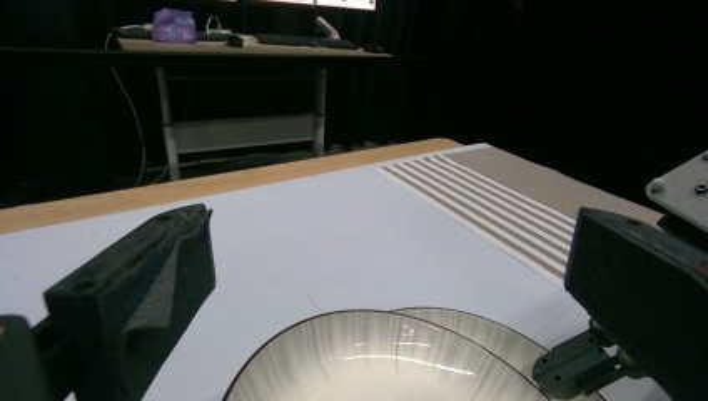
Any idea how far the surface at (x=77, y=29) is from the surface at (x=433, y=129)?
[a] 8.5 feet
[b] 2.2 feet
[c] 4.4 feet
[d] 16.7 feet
[c] 4.4 feet
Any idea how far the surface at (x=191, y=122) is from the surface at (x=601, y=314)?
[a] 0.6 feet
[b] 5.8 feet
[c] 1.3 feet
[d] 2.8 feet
[b] 5.8 feet
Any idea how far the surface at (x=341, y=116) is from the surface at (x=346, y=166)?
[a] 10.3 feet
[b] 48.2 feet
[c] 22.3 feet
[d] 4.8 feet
[d] 4.8 feet
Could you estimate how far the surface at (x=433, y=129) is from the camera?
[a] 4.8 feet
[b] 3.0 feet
[a] 4.8 feet
